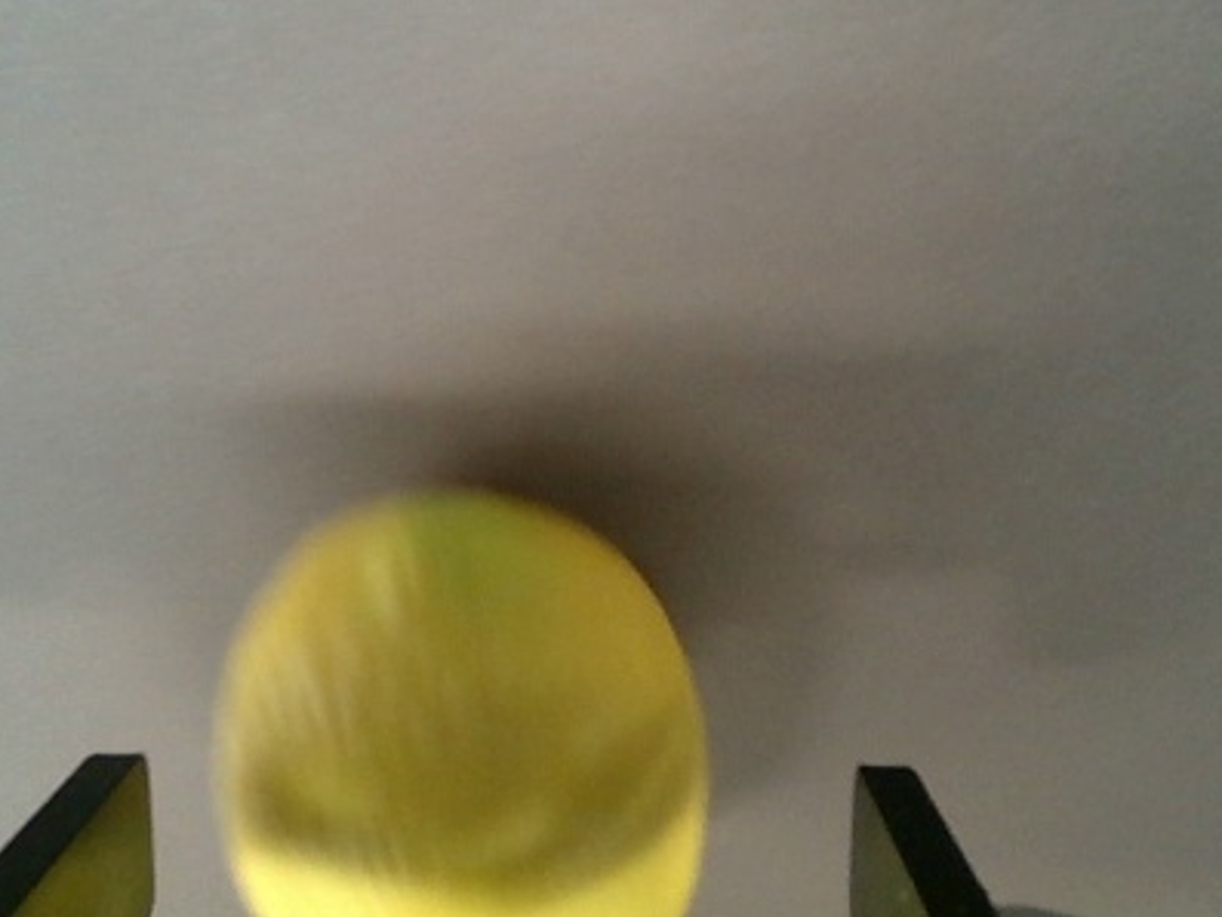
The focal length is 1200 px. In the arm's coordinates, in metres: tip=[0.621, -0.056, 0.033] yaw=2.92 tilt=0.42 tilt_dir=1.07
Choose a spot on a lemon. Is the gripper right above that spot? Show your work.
Lemon: pixel (463, 810)
Where the gripper would land: (504, 824)
Offset right in the image ~ 0.001 m
Offset up in the image ~ 0.028 m
Image right, in the arm's axes = (cos(yaw), sin(yaw)) = (cos(2.92), sin(2.92)) = (-0.976, 0.220)
Image up, in the arm's axes = (-sin(yaw), cos(yaw)) = (-0.220, -0.976)
Move = offset right * image right + offset up * image up = 0.001 * (-0.976, 0.220) + 0.028 * (-0.220, -0.976) = (-0.007, -0.027) m
Goal = tip + move = (0.621, -0.056) + (-0.007, -0.027) = (0.614, -0.083) m
Distance to move = sqrt((-0.007)**2 + (-0.027)**2) = 0.028 m
Lined up (within 0.02 m)? 0.028 >= 0.02, so no
